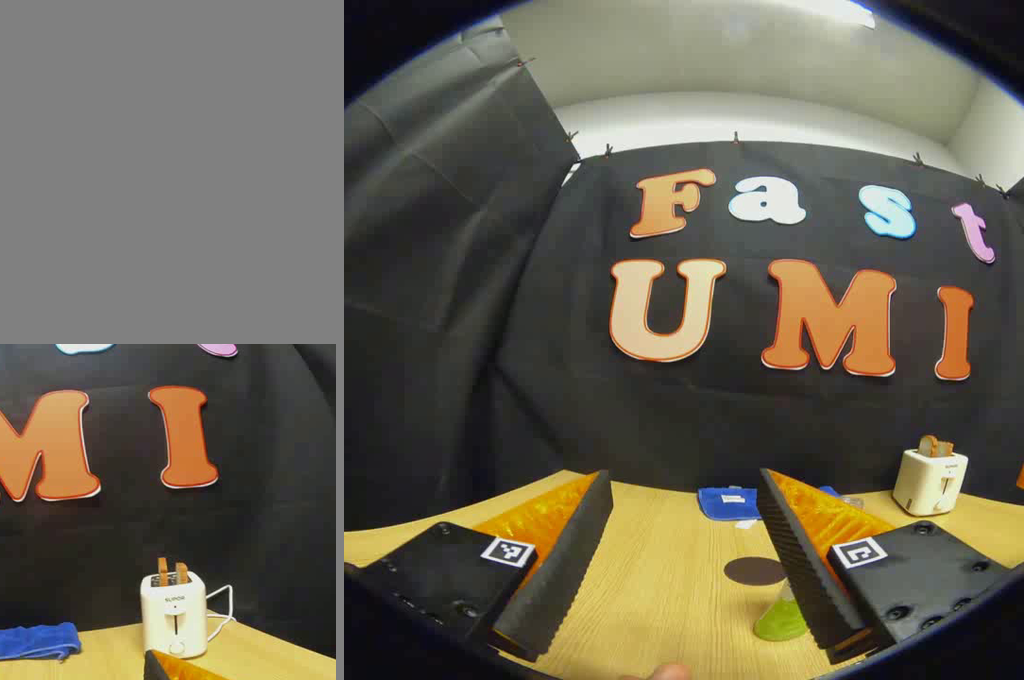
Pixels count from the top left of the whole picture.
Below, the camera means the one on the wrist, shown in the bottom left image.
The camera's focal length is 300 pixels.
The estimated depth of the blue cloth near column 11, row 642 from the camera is 56 centimetres.
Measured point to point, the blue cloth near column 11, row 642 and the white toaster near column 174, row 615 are 41 centimetres apart.
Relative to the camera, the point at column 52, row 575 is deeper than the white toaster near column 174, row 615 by 19 centimetres.
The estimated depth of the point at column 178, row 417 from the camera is 83 centimetres.
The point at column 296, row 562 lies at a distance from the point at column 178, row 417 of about 59 centimetres.
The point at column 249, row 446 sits 89 centimetres from the camera.
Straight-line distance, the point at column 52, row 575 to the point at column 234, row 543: 54 centimetres.
